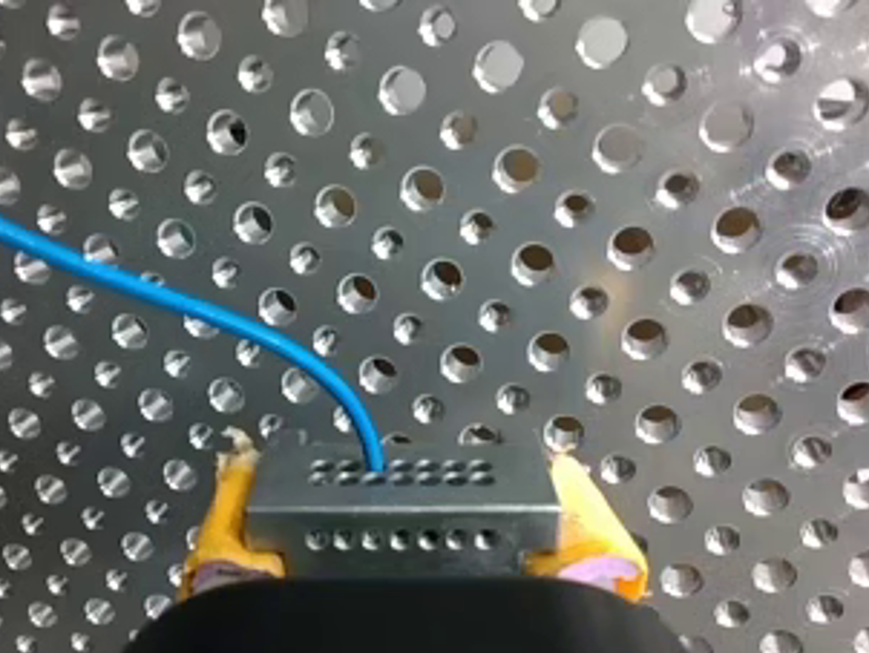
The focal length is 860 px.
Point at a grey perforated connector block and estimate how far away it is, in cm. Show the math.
Location: (444, 516)
Opposite edges: (248, 513), (559, 509)
Size in the image = √((559 − 248)² + (513 − 509)²) = 311 px
True size ≈ 4.0 cm
Distance from the camera = focal length × true size ÷ size in the image = 860 × 4.0 ÷ 311 = 11.1 cm
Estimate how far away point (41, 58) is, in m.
0.19
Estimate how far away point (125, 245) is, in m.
0.20
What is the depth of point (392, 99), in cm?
17.9
